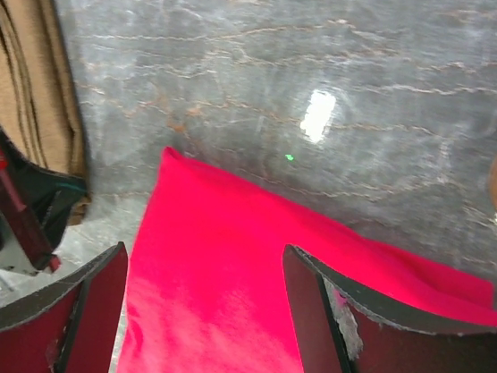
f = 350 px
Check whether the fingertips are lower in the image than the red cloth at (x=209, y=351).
No.
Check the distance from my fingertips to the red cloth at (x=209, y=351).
Roughly 105 mm.
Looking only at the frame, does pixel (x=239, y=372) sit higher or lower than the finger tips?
Lower.
